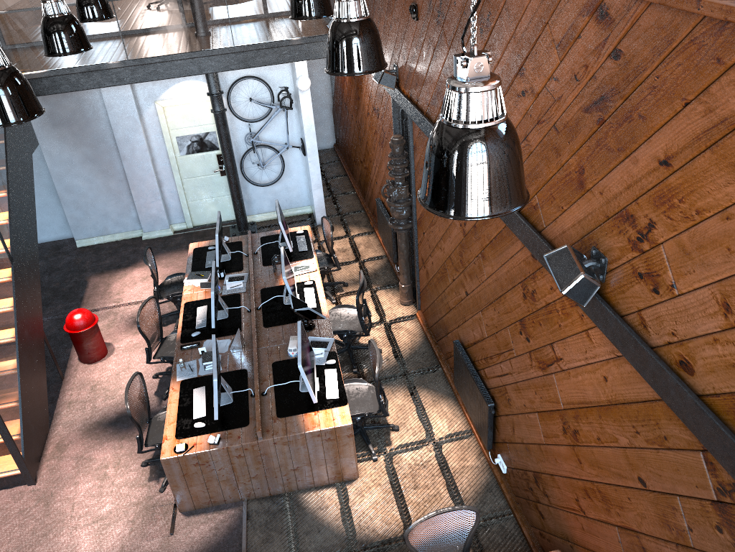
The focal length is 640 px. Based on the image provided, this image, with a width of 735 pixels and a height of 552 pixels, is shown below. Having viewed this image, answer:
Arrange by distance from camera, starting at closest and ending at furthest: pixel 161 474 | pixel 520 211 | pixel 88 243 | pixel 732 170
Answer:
pixel 732 170 → pixel 520 211 → pixel 161 474 → pixel 88 243

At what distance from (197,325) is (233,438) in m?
1.92

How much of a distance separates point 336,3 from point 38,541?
5.41 m

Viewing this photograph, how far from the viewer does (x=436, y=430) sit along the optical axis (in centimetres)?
670

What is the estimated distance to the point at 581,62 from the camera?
3335mm

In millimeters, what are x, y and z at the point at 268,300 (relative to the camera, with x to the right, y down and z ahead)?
(-1192, 299, 7687)

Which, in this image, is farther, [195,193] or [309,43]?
[195,193]

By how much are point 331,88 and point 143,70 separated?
5447mm

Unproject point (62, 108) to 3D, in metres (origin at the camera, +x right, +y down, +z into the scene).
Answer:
(-4.69, -2.58, 9.80)

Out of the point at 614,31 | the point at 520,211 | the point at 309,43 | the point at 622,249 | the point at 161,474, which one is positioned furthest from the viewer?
the point at 309,43

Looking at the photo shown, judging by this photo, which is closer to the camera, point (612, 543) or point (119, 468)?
point (612, 543)

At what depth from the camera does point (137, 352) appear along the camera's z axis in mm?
8250

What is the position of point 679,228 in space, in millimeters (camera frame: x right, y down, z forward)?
(1365, -206, 2786)

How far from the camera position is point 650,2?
2714 millimetres

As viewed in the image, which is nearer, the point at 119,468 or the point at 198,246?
the point at 119,468

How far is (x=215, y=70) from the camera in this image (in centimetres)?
864

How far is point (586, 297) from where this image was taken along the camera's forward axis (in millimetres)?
3491

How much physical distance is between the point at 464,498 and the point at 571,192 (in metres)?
3.41

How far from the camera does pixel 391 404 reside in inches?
279

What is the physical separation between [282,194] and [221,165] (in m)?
1.13

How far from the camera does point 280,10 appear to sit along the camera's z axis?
8.34m

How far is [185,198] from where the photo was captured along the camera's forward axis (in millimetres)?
10907

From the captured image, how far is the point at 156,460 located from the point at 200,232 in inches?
207
